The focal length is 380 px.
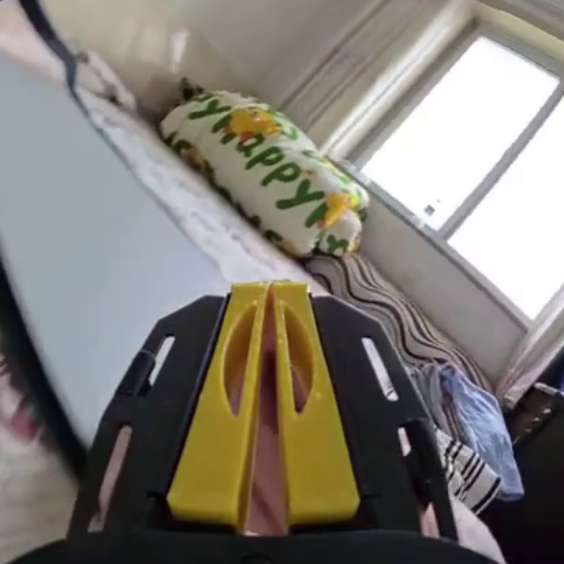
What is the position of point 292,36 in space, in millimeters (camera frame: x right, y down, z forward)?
(112, -2196, 3015)

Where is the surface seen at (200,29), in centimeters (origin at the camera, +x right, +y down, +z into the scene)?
(-60.6, -190.0, 247.1)

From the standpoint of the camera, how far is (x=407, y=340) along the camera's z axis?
6.575 ft

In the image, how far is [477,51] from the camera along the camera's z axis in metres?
2.78

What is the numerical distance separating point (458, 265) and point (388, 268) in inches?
18.73

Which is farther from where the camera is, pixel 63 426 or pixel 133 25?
pixel 133 25

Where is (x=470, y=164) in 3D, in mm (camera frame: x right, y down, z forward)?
(1456, -894, 2668)

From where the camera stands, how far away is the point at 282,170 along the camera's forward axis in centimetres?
205.4

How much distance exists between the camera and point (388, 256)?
2.59 m

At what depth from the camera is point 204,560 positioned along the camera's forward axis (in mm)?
48

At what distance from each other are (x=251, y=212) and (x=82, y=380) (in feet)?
6.03

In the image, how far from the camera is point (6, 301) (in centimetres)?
32.5

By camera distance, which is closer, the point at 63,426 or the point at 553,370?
the point at 63,426

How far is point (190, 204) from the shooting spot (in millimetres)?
1375

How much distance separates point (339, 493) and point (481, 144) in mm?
3221

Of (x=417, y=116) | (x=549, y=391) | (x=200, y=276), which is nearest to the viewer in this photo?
(x=200, y=276)

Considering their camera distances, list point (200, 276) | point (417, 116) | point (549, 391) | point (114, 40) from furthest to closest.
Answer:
point (417, 116) > point (114, 40) > point (549, 391) > point (200, 276)

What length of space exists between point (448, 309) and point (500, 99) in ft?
5.99

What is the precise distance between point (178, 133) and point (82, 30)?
0.92 metres

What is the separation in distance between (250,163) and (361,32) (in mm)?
1779

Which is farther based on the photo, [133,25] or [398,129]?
[398,129]

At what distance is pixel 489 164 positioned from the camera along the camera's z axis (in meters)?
2.60

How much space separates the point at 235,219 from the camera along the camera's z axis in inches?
71.94
